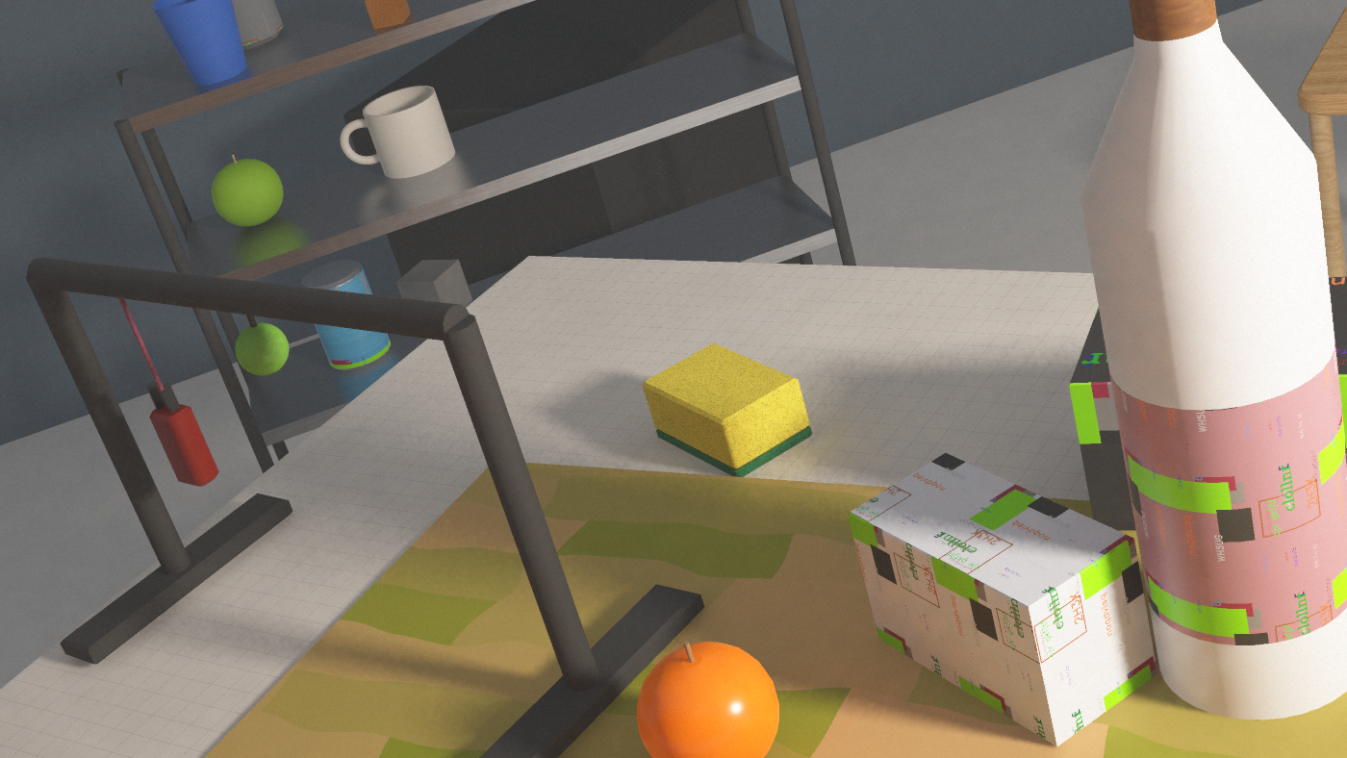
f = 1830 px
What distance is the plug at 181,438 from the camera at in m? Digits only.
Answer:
1.014
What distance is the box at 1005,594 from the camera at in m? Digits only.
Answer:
0.768
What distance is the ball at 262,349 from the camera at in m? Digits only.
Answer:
0.907
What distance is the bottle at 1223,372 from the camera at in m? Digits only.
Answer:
0.695
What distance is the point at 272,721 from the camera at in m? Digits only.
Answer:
0.962
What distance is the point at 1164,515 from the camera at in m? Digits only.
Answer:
0.745
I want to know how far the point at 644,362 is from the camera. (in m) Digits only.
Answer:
1.222
